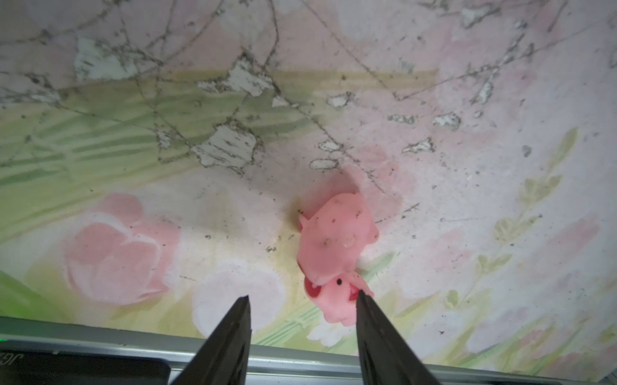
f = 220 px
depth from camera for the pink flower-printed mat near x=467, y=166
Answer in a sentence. The depth of the pink flower-printed mat near x=467, y=166 is 13.7 cm.
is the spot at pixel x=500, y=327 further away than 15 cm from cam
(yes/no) Yes
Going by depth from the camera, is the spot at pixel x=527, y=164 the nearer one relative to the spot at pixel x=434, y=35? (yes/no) No
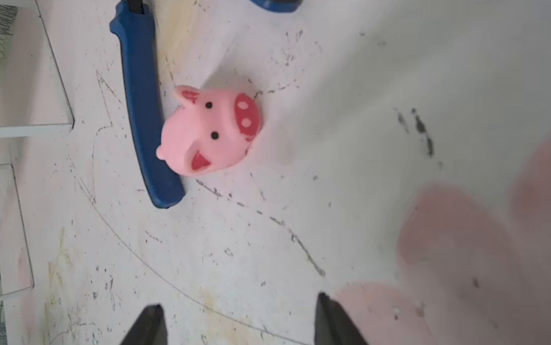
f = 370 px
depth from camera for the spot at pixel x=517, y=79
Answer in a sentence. The depth of the spot at pixel x=517, y=79 is 9.0 cm.
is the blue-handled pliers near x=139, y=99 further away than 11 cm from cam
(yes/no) Yes
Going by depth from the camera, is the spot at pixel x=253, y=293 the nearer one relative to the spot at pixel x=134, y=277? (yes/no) Yes
